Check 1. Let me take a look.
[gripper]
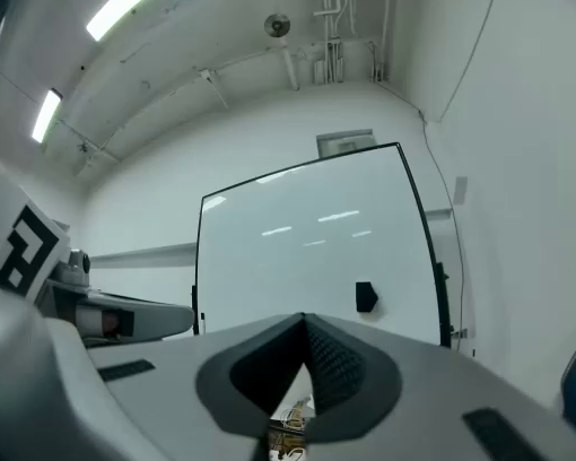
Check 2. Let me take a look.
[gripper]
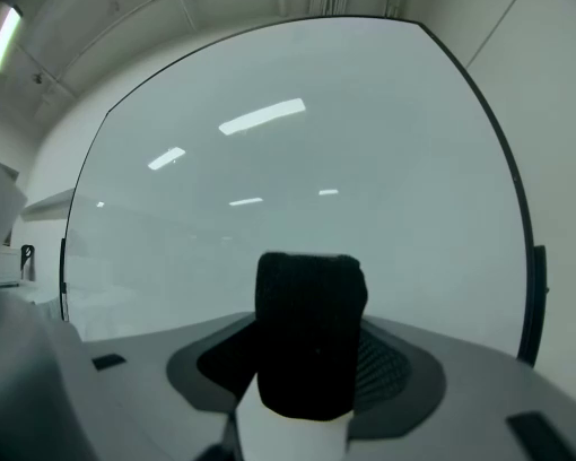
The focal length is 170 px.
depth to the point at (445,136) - 14.7 inches.
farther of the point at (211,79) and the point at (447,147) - The point at (211,79).
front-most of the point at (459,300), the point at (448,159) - The point at (459,300).
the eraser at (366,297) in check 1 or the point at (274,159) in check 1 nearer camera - The eraser at (366,297) in check 1.
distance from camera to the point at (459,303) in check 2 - 11.2 inches.
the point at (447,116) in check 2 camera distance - 15.0 inches.
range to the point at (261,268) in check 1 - 30.4 inches.
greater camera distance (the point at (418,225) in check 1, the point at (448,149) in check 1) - The point at (448,149) in check 1.
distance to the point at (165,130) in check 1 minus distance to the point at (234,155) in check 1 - 20.3 inches.
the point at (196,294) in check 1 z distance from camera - 36.2 inches.
